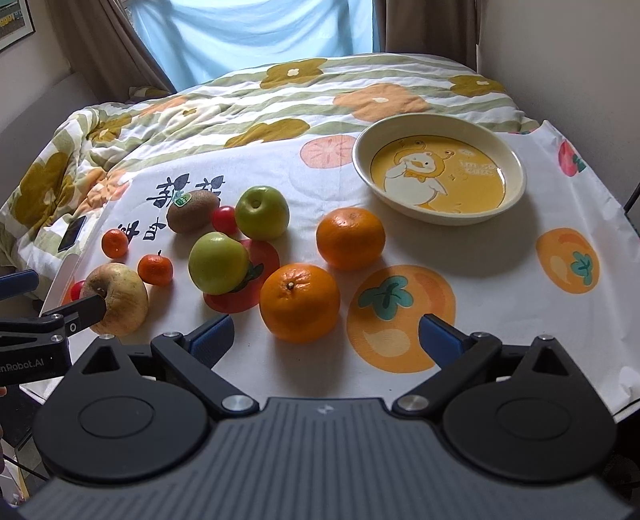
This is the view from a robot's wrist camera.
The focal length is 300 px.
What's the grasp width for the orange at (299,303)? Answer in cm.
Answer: 5.8 cm
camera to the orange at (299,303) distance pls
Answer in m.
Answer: 0.196 m
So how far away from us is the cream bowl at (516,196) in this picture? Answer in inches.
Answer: 9.5 in
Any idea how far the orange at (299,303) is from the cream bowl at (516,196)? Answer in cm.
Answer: 22.5 cm
